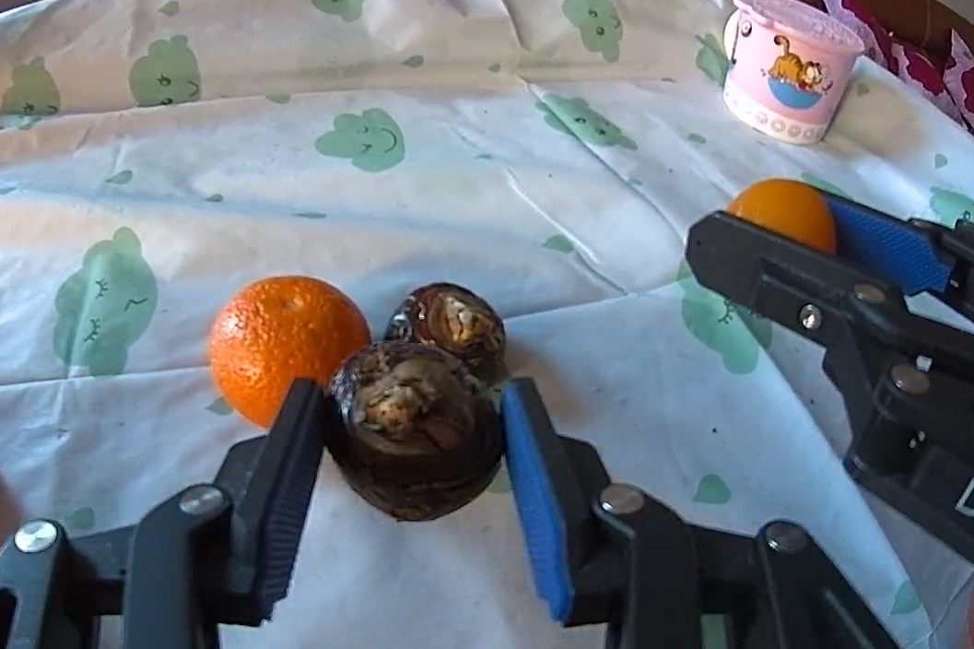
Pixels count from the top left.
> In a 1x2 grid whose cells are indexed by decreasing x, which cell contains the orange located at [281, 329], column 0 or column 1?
column 1
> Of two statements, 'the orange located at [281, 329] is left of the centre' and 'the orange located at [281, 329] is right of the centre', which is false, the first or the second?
the second
